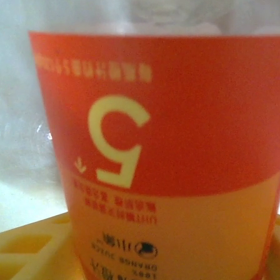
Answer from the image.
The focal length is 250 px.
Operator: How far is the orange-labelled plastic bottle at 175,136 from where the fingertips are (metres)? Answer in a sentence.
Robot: Measured at the fingertips, my distance to the orange-labelled plastic bottle at 175,136 is 0.061 metres.
